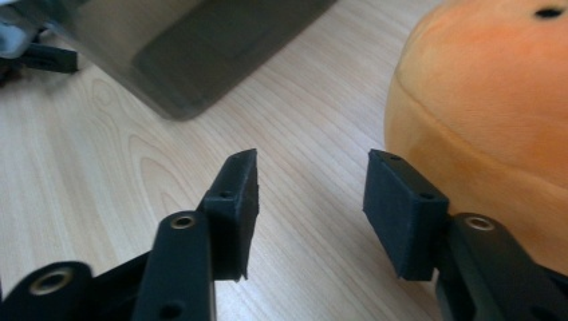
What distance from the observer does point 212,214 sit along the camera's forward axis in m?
0.074

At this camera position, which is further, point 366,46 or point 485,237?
point 366,46

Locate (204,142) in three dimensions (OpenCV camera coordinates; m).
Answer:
(-0.058, -0.013, 0.215)

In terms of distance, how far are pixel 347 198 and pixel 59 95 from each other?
0.299 metres

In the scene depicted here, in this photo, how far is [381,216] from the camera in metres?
0.092

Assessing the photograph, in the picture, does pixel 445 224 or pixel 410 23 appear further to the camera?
pixel 410 23

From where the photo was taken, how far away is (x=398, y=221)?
0.080 meters

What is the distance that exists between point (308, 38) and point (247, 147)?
0.356 ft

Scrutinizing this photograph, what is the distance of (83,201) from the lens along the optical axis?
21.8 cm

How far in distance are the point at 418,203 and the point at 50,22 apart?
19.3cm

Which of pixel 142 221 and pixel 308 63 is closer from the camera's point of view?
pixel 142 221

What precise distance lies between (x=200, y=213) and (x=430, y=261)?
6.1 cm

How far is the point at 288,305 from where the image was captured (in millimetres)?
151

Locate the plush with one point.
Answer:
(489, 100)

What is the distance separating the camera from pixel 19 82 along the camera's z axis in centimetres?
31.9

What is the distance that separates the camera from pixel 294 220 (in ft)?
0.563

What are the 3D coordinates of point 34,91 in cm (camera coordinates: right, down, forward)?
(-26.1, -7.2, 30.3)

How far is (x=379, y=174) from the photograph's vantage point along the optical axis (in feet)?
0.304
